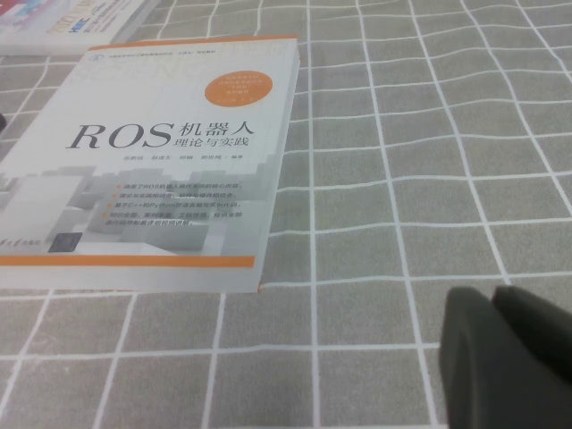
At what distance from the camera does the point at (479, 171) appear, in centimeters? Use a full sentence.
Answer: Relative to the camera, the point at (479, 171) sits at a depth of 30.7 centimeters.
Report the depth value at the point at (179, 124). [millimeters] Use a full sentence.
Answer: The point at (179, 124) appears at a camera distance of 358 millimeters.
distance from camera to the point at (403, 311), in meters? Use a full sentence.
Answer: The distance from the camera to the point at (403, 311) is 0.245 meters.
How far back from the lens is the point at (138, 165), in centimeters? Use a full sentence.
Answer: In camera coordinates, the point at (138, 165) has a depth of 33.0 centimeters.
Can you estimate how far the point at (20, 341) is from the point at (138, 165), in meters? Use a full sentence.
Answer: The distance from the point at (138, 165) to the point at (20, 341) is 0.121 meters.
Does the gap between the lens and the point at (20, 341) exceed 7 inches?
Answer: yes
